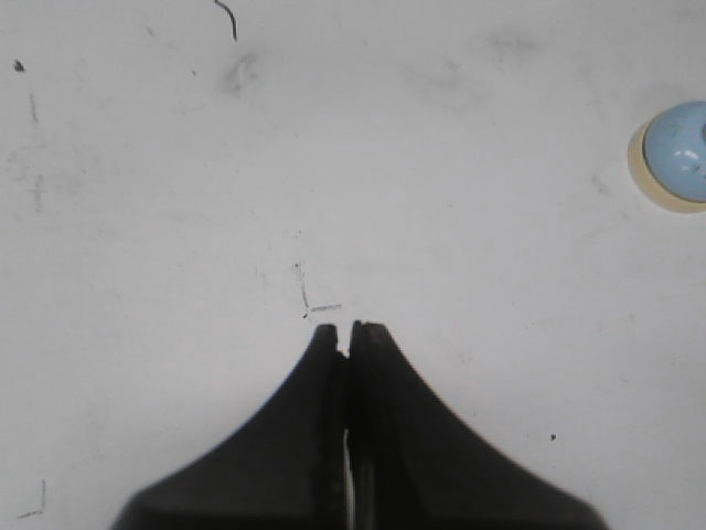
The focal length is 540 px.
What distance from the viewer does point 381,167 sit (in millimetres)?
314

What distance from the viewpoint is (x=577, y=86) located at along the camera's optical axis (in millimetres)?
340

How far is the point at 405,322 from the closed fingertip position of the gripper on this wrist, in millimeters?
175

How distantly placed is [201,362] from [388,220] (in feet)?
0.41

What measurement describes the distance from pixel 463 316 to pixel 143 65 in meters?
0.23

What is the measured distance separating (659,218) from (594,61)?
0.351 feet

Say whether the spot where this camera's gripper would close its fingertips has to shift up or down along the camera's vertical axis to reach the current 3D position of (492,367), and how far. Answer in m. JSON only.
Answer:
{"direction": "down", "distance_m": 0.032}

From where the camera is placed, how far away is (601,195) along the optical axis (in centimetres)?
31.9

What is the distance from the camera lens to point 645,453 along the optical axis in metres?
0.28

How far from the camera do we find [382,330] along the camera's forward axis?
0.449 ft

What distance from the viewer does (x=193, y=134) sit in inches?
12.18

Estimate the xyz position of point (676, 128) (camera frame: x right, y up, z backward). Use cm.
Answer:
(17.8, 6.3, -30.3)

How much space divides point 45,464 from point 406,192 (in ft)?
0.74

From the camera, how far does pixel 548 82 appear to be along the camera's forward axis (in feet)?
1.11

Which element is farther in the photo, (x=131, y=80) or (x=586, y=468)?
(x=131, y=80)

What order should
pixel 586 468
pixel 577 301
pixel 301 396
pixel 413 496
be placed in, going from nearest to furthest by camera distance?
pixel 413 496
pixel 301 396
pixel 586 468
pixel 577 301

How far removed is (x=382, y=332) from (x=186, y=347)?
0.17 meters

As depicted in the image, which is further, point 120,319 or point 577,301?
point 577,301

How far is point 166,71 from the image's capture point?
1.047ft

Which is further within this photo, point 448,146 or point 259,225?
point 448,146

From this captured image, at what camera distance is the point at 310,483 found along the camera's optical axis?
0.06m

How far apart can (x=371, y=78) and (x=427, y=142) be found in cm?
5.3

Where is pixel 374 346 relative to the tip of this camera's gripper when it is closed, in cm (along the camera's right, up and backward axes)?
(0.5, 1.0, -0.4)

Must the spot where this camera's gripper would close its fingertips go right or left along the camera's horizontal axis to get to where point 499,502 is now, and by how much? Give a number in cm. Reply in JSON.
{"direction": "right", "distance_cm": 1.6}

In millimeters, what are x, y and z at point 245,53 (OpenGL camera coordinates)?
(-65, 113, -327)

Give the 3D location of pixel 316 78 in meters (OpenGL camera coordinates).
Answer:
(-0.023, 0.098, -0.327)

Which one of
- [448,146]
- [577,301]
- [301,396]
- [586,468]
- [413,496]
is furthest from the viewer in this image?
[448,146]
